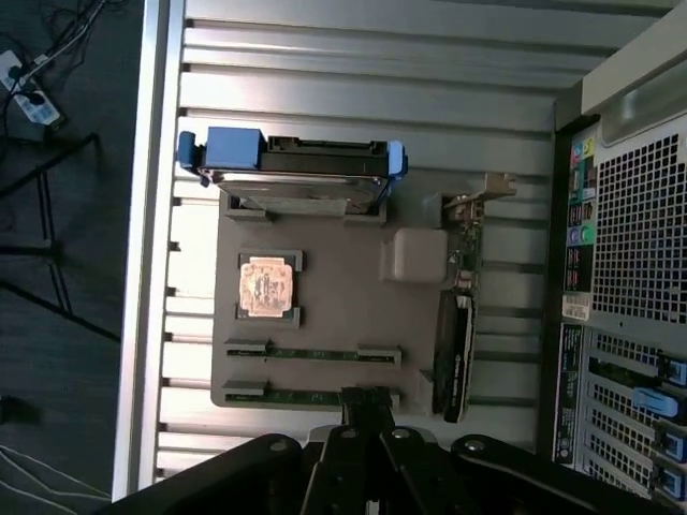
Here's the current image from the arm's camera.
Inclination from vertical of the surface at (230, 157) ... 90°
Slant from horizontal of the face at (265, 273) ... 2°
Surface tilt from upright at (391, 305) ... 88°
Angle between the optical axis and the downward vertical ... 1°
